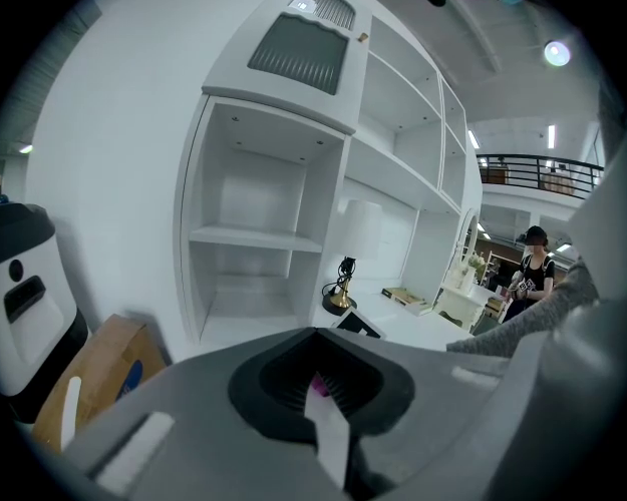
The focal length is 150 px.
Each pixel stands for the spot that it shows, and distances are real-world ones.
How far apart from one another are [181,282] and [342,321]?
287 mm

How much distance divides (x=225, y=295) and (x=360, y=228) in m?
0.486

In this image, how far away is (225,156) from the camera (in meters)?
0.344

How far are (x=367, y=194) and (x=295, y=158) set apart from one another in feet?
1.143

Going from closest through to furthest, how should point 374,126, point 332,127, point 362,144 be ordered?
point 332,127
point 362,144
point 374,126

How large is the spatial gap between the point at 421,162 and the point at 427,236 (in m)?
0.411

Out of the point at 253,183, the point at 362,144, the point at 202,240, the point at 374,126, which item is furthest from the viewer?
the point at 374,126

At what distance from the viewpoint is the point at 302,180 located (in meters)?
0.491

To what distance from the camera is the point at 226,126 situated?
249 millimetres

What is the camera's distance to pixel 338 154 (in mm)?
289

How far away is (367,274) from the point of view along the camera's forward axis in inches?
28.83

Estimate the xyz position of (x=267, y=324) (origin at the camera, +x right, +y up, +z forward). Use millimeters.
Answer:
(-128, -204, 386)

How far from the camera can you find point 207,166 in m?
0.239

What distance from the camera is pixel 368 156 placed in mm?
345

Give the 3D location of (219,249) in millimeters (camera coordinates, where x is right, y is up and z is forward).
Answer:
(-311, 2, 454)

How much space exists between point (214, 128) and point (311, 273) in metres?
0.369

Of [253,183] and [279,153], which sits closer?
[279,153]

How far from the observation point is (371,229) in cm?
43.1

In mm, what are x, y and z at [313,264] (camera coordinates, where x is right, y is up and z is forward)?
(0, -32, 353)

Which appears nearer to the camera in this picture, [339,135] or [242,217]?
[339,135]

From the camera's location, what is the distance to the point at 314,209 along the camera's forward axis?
0.379 m

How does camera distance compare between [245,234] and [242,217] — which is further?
[242,217]

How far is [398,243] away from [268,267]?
0.684m
